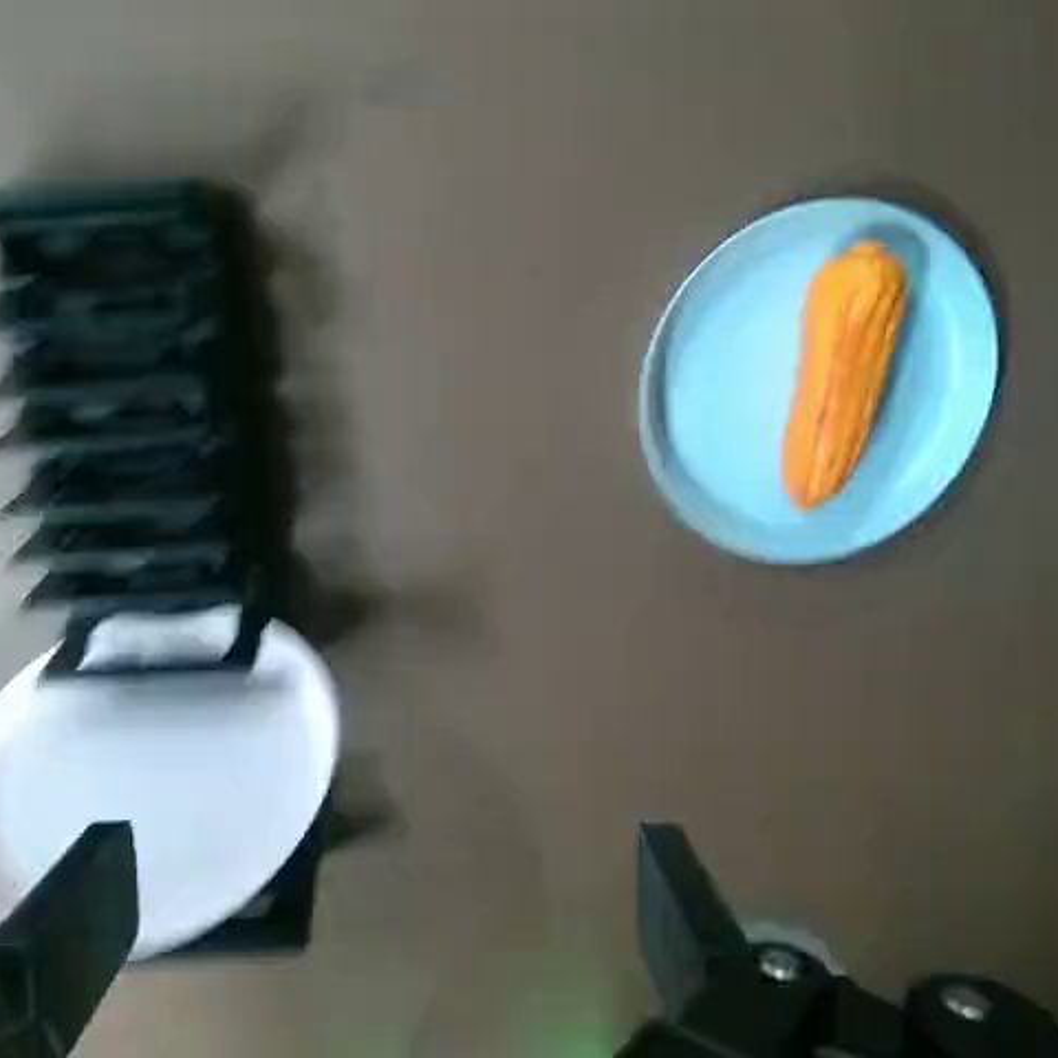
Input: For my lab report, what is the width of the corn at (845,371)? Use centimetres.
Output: 4.3 cm, roughly.
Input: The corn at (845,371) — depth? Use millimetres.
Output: The camera is 412 mm from the corn at (845,371).
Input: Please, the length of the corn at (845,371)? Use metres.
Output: Probably 0.134 m.
